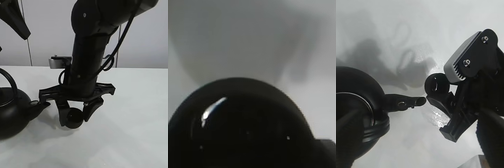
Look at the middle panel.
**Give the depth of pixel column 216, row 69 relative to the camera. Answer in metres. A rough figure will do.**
Its depth is about 0.18 m.

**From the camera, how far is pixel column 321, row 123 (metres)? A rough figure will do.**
Somewhere near 0.18 m.

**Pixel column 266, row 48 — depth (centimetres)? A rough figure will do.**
Looks like 18 cm.

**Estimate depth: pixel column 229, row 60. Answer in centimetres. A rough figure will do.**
It's roughly 18 cm from the lens.

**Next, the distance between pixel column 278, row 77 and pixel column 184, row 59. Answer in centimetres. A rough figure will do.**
Around 4 cm.

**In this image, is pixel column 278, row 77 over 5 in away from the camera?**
Yes.

